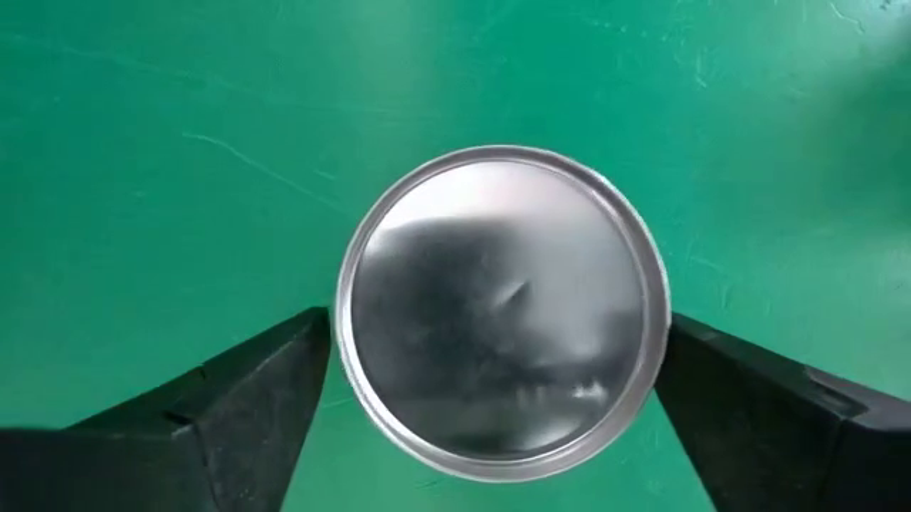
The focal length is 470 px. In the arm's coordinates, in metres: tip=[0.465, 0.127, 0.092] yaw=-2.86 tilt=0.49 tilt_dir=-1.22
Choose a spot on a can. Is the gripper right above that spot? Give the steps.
Can: pixel (501, 320)
Spot straight below the gripper: (497, 334)
Error right in the image ≈ 0.000 m
Error up in the image ≈ 0.004 m
Image right, in the arm's axes = (cos(yaw), sin(yaw)) = (cos(-2.86), sin(-2.86)) = (-0.961, -0.278)
Image up, in the arm's axes = (-sin(yaw), cos(yaw)) = (0.278, -0.961)
Move = error right × image right + error up × image up = 0.000 × (-0.961, -0.278) + 0.004 × (0.278, -0.961) = (0.001, -0.004) m
New position = tip + move = (0.465, 0.127) + (0.001, -0.004) = (0.466, 0.123) m
Length of the move = √(0.001² + (-0.004)²) = 0.004 m
Lined up (within 0.02 m)? 0.004 < 0.02, so yes
